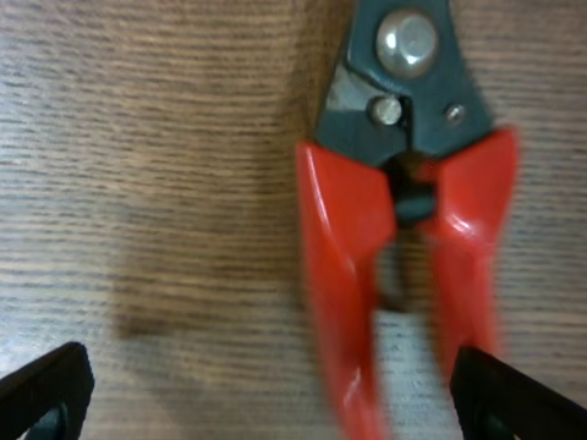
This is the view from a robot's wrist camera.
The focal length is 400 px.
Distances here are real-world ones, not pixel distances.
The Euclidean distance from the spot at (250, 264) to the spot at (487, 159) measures 2.4 in.
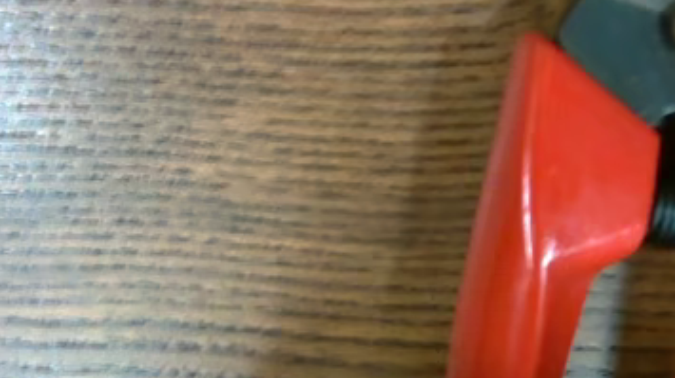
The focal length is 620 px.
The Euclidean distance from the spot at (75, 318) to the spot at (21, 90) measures 1.3 in.
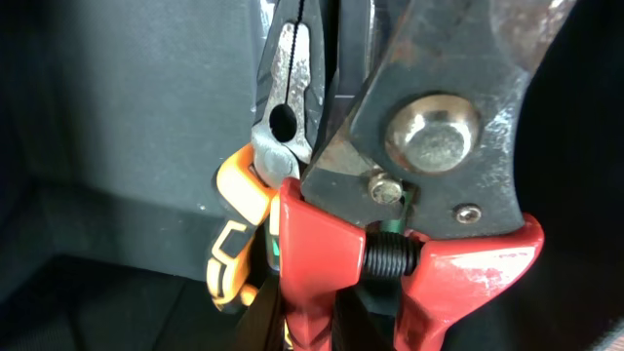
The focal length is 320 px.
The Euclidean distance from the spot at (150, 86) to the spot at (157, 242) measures 3.3 in.
